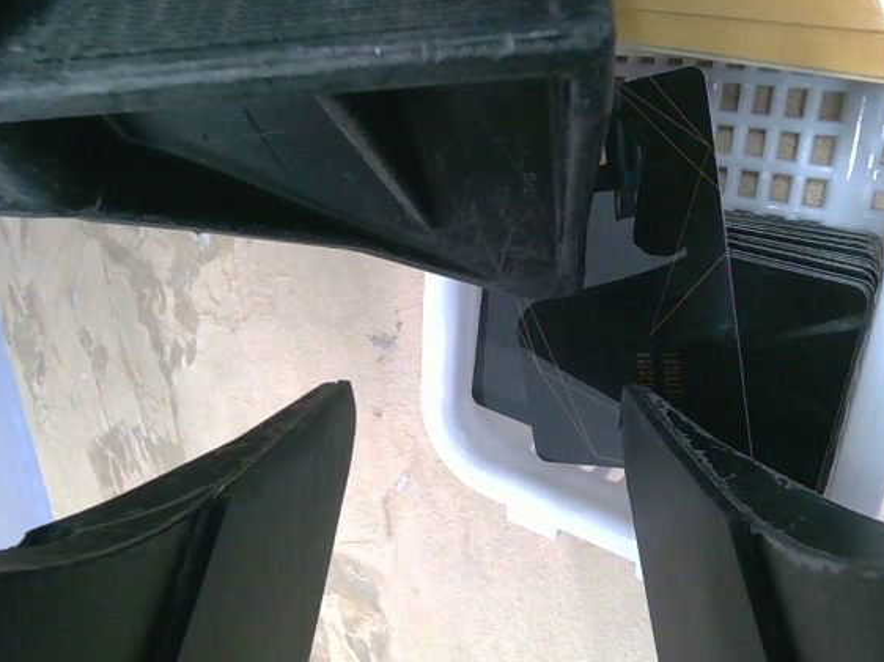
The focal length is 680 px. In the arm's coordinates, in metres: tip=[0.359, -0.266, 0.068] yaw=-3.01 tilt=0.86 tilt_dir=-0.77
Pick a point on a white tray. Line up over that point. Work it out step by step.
White tray: at (480, 441)
Spot straight below the gripper: (537, 376)
Gap right in the image: about -0.016 m
Gap up in the image: about -0.019 m
Image right, in the arm's axes = (cos(yaw), sin(yaw)) = (cos(-3.01), sin(-3.01)) = (-0.991, -0.131)
Image up, in the arm's axes = (-sin(yaw), cos(yaw)) = (0.131, -0.991)
Move = gap right * image right + gap up * image up = -0.016 * (-0.991, -0.131) + (-0.019) * (0.131, -0.991) = (0.013, 0.021) m
Target = tip + move = (0.359, -0.266) + (0.013, 0.021) = (0.372, -0.245) m
Distance to move = sqrt(0.013^2 + 0.021^2) = 0.025 m
Lined up before the move (within 0.02 m)? 0.025 >= 0.02, so no
